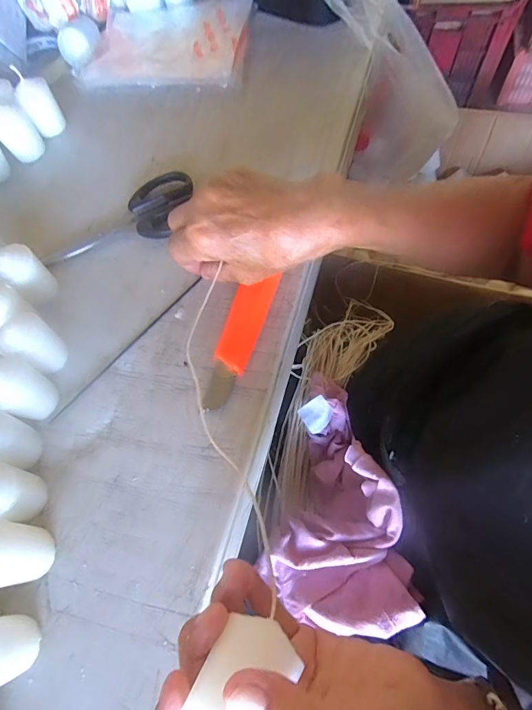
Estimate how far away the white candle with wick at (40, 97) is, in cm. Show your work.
Endpoints: (12, 64), (50, 138)
Physical size ≈ 8.6 cm
Apparent size = √((50 - 12)² + (138 - 64)²) = 83 px
Focal length ≈ 390 px
Distance = focal length × physical size / apparent size = 390 × 8.6 / 83 = 40.4 cm
